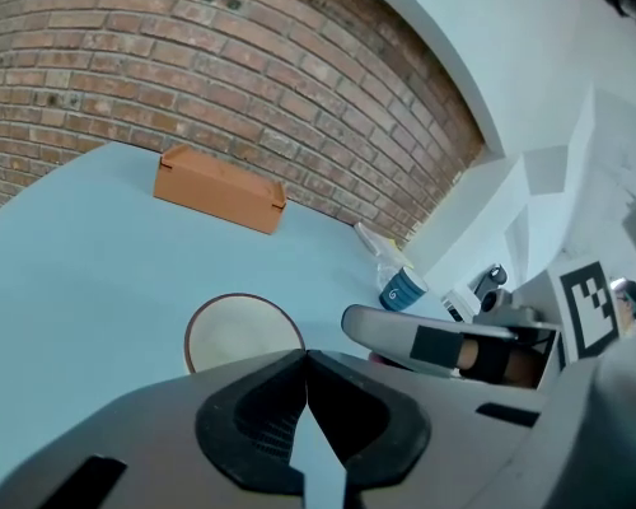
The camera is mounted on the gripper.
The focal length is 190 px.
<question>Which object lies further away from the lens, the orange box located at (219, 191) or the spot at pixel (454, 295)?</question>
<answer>spot at pixel (454, 295)</answer>
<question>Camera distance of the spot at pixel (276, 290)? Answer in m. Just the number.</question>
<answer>0.284</answer>
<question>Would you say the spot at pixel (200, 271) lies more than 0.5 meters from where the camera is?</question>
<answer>No.</answer>
